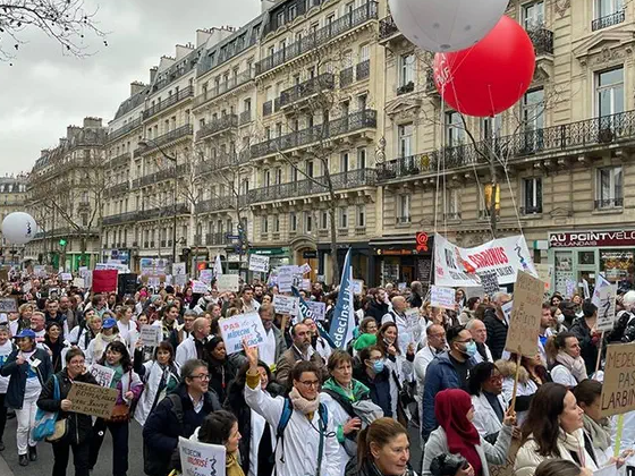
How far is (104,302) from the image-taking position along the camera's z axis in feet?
46.4

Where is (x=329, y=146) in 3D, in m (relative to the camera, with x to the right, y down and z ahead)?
(0.65, -5.07, 34.43)

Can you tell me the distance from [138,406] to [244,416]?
2776mm

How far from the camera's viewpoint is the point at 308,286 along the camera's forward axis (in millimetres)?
19252

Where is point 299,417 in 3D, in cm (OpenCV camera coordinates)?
(-11, 116, 402)

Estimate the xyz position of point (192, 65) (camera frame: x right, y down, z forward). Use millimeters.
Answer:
(-11349, -15653, 56001)

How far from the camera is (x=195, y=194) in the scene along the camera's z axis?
51207 millimetres

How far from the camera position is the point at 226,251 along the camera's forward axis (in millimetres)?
44453

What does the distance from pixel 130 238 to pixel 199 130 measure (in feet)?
61.9

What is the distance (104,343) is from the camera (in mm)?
8008

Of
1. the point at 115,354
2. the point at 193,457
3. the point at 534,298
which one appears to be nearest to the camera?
the point at 193,457

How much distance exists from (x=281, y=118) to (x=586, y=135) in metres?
22.5

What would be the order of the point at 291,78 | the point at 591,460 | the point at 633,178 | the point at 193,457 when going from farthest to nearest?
the point at 291,78 → the point at 633,178 → the point at 591,460 → the point at 193,457

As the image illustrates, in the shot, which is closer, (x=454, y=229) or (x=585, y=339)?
(x=585, y=339)

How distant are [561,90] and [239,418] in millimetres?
22364

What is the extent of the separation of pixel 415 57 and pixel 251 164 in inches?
646

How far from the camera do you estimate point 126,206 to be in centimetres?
6741

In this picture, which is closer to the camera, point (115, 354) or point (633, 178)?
point (115, 354)

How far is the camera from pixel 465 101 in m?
11.3

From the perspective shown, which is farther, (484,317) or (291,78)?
(291,78)

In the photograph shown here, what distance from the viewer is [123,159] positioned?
225 ft

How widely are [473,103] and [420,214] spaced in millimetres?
18633

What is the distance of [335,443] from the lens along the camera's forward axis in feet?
13.3
